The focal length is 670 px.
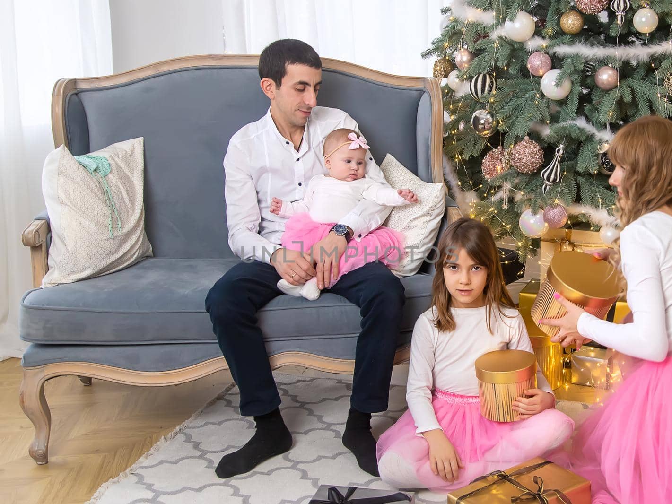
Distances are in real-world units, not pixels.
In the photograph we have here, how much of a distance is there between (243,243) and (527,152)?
1147 mm

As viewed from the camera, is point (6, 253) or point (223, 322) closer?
point (223, 322)

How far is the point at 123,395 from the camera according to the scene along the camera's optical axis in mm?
2625

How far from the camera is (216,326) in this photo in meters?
1.95

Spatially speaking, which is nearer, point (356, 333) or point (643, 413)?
point (643, 413)

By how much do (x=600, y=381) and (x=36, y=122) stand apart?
8.94 ft

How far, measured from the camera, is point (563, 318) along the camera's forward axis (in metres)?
1.77

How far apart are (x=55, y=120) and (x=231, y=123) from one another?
0.66m

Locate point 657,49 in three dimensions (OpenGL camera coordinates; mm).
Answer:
(1129, 711, -2341)

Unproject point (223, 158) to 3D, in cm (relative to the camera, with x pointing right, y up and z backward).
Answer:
(-43, 36, -261)

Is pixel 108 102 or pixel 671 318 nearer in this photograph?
pixel 671 318

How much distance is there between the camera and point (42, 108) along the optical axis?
10.5ft

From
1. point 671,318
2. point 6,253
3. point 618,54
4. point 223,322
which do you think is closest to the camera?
point 671,318

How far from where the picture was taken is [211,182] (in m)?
2.62

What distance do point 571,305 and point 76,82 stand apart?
6.70 feet

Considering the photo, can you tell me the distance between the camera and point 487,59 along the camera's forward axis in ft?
8.83

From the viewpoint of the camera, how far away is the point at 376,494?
1.71m

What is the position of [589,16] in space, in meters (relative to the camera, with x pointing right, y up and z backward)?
(0.98, 0.91, -2.57)

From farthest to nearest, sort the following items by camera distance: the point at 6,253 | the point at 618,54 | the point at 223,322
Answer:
1. the point at 6,253
2. the point at 618,54
3. the point at 223,322

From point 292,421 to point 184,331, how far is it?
0.53m

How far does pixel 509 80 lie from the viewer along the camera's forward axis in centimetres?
275

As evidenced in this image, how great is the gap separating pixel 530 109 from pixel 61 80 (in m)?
1.82

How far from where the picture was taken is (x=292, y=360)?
206 cm
